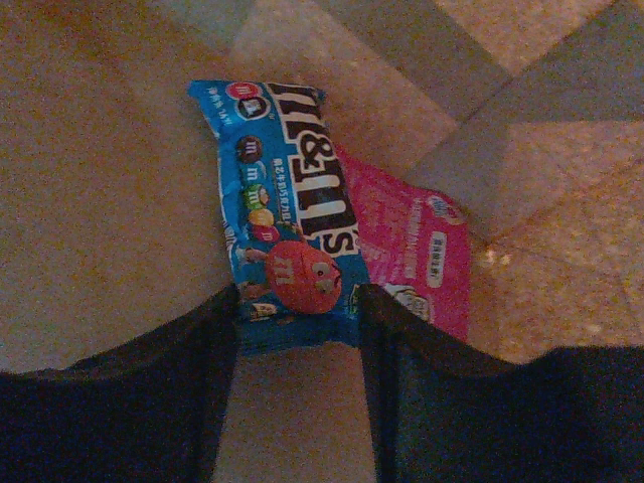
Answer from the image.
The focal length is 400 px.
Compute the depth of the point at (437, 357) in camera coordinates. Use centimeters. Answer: roughly 7.7 cm
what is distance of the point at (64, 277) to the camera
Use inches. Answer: roughly 5.3 in
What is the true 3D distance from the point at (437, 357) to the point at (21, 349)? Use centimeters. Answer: roughly 12.6 cm
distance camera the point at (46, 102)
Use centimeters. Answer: roughly 14.6 cm
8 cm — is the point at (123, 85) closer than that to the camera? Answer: no
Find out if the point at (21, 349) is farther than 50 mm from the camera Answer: yes
